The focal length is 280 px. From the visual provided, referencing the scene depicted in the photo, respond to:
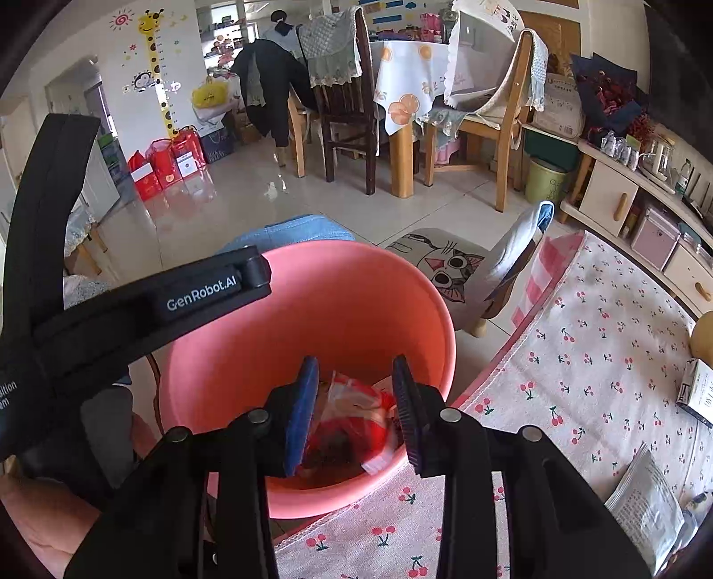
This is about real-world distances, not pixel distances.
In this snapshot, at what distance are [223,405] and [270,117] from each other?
1.444m

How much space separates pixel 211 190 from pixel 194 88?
1.425 metres

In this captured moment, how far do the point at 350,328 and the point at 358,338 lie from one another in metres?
0.014

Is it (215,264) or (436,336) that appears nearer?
(215,264)

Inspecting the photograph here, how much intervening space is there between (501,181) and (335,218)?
2.593ft

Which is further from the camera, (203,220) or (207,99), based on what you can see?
(207,99)

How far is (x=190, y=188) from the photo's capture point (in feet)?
6.177

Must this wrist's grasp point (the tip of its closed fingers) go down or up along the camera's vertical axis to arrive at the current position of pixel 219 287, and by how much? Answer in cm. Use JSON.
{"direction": "up", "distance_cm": 3.9}

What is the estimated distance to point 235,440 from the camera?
65 mm

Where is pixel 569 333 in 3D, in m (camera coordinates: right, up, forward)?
(0.207, -0.038, 0.208)

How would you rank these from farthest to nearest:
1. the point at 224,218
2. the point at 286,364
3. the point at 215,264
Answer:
the point at 224,218 → the point at 286,364 → the point at 215,264

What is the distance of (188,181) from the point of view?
2024 millimetres

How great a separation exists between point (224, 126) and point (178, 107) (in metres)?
0.595

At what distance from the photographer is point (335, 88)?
0.996 meters

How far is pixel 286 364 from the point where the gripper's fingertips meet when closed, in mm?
172

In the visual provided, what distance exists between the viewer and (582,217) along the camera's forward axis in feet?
3.100

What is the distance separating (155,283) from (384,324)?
0.707ft

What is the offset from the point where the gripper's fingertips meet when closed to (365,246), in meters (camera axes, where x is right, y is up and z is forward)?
(0.005, 0.078, 0.106)

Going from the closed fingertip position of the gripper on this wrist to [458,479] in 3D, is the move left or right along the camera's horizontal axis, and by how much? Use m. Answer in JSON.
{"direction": "right", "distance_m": 0.022}

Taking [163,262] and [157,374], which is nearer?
[157,374]

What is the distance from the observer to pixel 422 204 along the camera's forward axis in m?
1.233

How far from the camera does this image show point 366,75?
81.6 cm

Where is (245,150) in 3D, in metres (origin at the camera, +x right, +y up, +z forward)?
(-1.144, 1.463, 2.342)

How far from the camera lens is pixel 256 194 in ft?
5.096

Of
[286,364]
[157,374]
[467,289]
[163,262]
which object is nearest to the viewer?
[286,364]

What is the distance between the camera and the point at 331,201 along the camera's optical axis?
133.1cm

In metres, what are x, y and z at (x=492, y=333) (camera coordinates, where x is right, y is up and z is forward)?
(0.378, -0.109, 0.708)
